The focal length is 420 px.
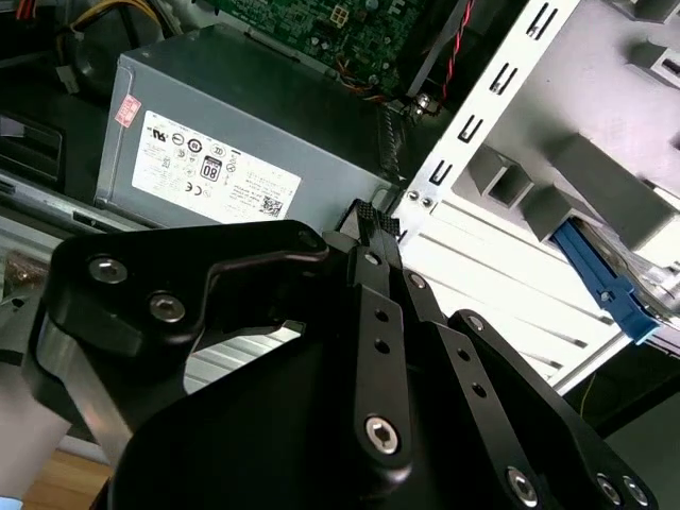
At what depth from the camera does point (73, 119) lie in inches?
11.76

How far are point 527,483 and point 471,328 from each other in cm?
5.1

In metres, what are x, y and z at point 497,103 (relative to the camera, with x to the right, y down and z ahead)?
(0.064, -0.060, 0.167)

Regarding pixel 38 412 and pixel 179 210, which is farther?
pixel 38 412

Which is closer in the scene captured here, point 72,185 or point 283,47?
point 72,185

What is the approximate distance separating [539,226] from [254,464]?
0.353 meters

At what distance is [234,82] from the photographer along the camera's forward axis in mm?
216

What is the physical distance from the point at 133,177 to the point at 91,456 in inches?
24.73

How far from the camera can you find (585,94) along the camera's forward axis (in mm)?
318

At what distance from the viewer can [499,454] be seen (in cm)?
6.8

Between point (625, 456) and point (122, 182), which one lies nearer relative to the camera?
point (122, 182)

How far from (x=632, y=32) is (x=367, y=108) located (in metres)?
0.194

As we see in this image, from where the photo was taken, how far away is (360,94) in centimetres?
31.3

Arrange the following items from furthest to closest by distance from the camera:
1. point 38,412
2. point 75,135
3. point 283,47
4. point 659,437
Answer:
point 659,437 → point 38,412 → point 283,47 → point 75,135

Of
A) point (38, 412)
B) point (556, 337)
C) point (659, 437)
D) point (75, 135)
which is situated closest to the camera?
point (75, 135)

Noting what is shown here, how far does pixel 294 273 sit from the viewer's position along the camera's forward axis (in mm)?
107

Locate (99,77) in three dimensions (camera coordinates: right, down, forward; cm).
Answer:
(-18.8, -13.8, 32.6)

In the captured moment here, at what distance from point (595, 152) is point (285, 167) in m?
0.242

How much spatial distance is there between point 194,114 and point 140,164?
1.59 inches

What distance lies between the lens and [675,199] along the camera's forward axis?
0.350 metres

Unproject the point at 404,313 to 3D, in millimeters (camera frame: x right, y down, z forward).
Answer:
(18, 16, 113)

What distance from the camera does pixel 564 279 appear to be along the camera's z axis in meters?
0.423

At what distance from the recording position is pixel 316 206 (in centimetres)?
21.4
